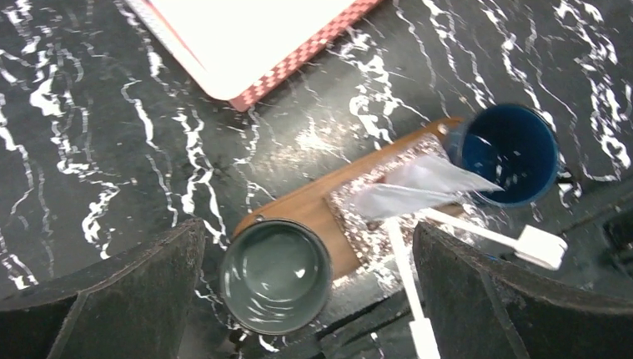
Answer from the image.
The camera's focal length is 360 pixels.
Estimate how far from the lens pixel (114, 111) is.
=> 394 mm
Can you tell how far pixel (100, 227) is from the camera?
=> 382 mm
the depth at pixel (266, 266)?
=> 358 mm
Report the point-to-point distance between pixel (100, 227) and pixel (573, 256).
=> 533 mm
Let me know the depth of pixel (310, 78).
=> 411 mm
Please tell me the depth of pixel (143, 233) as seen from the camera.
=> 384 mm
Range to pixel (540, 24)?
=> 434 mm
